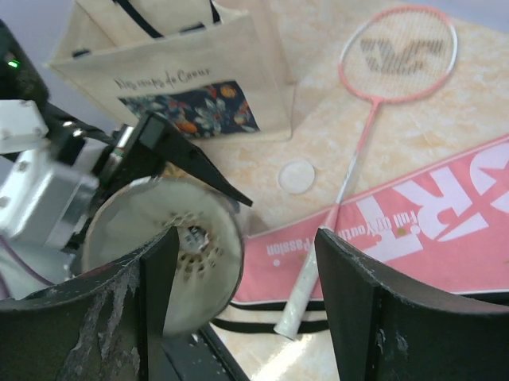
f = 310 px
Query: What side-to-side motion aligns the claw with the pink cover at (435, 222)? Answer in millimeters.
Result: Right by 258 millimetres
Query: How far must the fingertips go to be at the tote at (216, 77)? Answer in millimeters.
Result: 381 millimetres
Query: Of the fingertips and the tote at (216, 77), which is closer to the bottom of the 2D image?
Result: The fingertips
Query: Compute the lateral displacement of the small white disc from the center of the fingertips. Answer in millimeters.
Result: Right by 78 millimetres
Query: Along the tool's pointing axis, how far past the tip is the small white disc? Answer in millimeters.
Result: 289 millimetres
